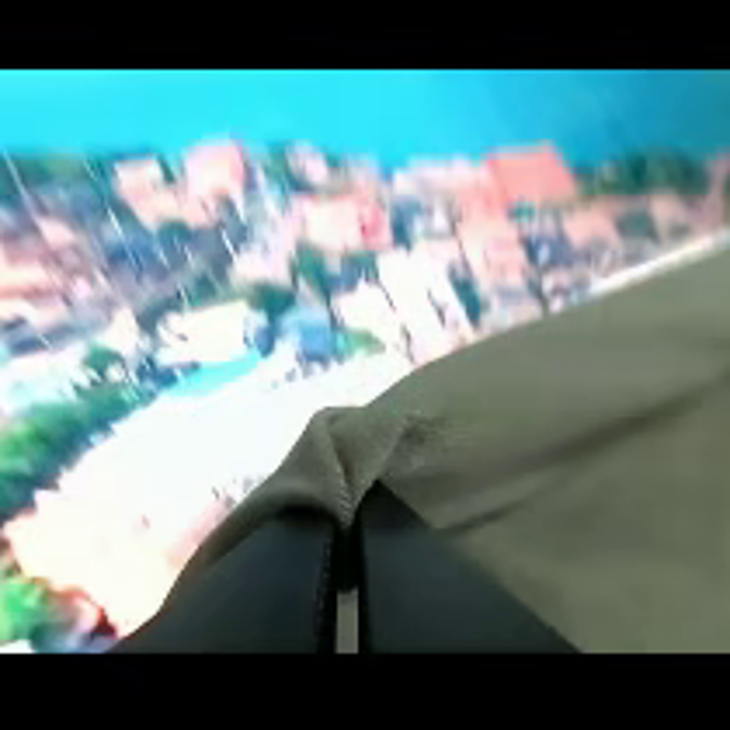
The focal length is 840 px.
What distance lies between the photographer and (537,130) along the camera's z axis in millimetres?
735

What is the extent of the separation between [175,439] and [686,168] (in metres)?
0.55

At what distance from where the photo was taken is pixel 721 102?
0.84 metres

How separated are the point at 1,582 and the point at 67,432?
93 millimetres

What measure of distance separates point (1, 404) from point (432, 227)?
0.34 meters

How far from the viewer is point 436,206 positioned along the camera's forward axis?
674mm

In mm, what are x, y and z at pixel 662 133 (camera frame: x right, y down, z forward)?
(278, -217, 793)

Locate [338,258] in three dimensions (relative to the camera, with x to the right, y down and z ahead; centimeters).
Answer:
(-1.9, -7.8, 61.9)

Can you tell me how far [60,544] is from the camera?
0.48 m

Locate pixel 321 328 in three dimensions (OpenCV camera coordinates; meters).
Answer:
(-0.031, -0.026, 0.588)

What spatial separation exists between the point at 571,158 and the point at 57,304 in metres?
0.46

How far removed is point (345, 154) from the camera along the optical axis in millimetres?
652

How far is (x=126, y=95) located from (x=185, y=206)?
0.09m

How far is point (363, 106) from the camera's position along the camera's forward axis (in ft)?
2.20

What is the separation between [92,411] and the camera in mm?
512

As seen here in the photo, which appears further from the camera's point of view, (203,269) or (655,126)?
(655,126)

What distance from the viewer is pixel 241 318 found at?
0.57m

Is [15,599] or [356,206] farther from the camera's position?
[356,206]

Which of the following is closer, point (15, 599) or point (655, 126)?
point (15, 599)

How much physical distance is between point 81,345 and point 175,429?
8.0cm

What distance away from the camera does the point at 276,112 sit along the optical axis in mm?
637
